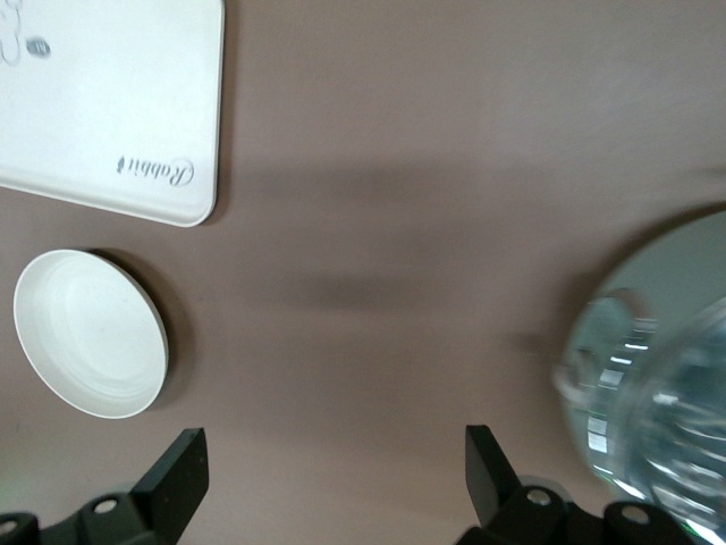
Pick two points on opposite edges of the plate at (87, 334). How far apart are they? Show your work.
Real size ≈ 20.3 cm
Edges: (26, 268), (156, 398)
Apparent size = √((156 − 26)² + (398 − 268)²) = 184 px
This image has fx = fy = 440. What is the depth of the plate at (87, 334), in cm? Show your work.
Depth = focal length × real size / apparent size = 440 × 20.3 / 184 = 48.5 cm
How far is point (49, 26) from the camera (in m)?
0.405
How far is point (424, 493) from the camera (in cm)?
43.8
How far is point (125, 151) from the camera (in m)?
0.418
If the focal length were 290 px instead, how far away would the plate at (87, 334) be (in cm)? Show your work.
Depth = focal length × real size / apparent size = 290 × 20.3 / 184 = 32.0 cm
